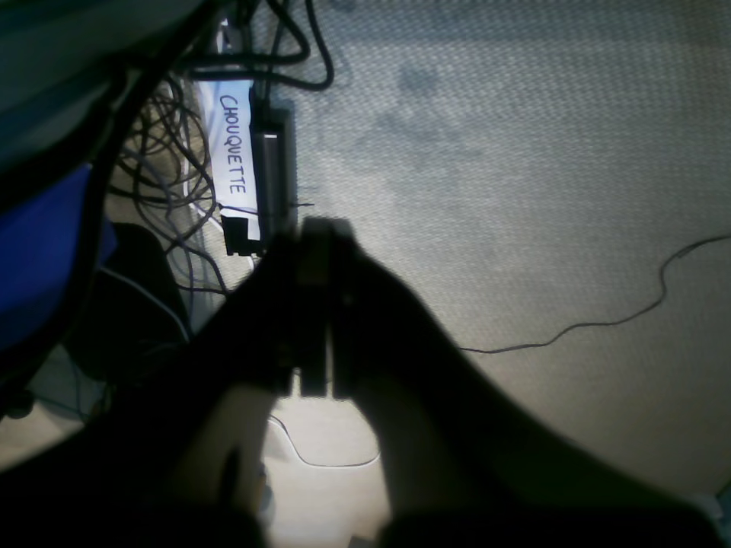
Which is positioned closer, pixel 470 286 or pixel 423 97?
pixel 423 97

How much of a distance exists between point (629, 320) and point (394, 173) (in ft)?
1.46

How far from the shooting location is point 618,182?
54.6 centimetres

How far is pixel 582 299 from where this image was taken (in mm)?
670

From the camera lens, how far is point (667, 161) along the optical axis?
20.88 inches

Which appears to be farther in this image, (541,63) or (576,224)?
(576,224)

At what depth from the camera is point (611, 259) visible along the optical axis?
622 millimetres

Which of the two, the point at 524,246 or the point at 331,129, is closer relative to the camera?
the point at 331,129

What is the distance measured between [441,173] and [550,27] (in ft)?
0.59

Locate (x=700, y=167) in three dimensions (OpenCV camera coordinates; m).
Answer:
(0.395, -0.127, 0.537)

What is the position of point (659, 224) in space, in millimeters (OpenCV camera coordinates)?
(380, -64, 587)

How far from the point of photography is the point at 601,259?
0.62 m

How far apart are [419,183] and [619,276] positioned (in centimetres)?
33.6

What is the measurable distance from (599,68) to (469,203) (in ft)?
0.63

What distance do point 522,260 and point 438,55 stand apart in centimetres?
30.8

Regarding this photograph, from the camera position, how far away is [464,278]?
2.088 feet

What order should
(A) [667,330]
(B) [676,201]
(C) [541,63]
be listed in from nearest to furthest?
1. (C) [541,63]
2. (B) [676,201]
3. (A) [667,330]

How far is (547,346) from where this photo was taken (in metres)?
0.72

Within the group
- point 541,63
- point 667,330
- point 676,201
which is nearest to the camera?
point 541,63

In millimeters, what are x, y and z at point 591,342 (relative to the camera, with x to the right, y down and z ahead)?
(362, 112, 718)

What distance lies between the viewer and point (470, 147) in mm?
510

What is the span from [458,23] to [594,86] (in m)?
0.17

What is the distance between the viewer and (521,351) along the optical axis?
2.400 ft
